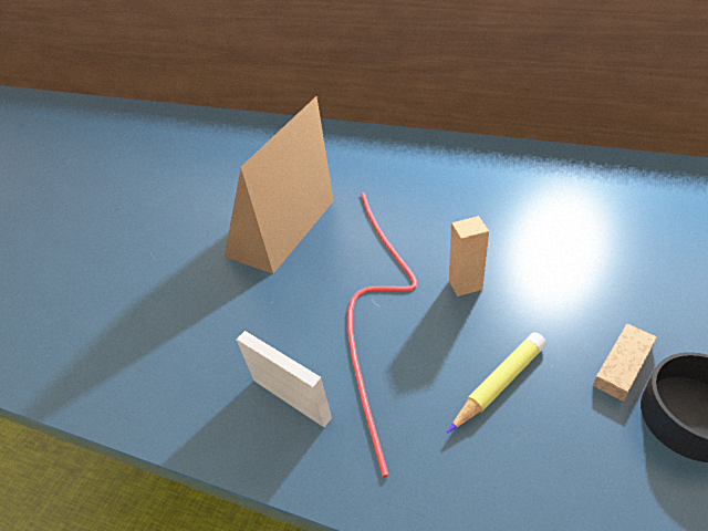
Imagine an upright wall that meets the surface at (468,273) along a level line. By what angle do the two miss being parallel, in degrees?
0
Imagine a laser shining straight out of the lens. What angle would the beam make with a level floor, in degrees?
45
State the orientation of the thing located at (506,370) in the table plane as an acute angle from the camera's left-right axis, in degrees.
43
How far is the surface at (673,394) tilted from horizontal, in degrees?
0
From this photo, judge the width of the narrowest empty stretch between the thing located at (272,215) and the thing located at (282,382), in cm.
15.1
